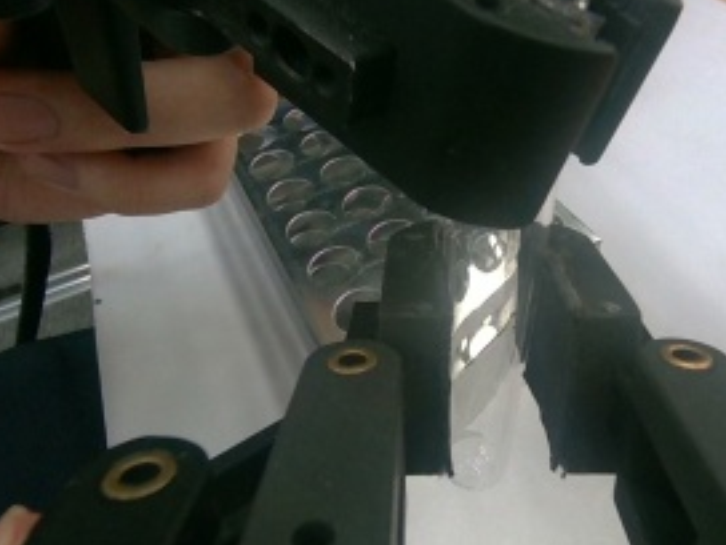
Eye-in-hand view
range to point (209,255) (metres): 0.333
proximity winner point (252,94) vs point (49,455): point (252,94)
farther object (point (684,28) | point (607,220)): point (684,28)
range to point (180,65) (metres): 0.130
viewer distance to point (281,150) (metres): 0.259
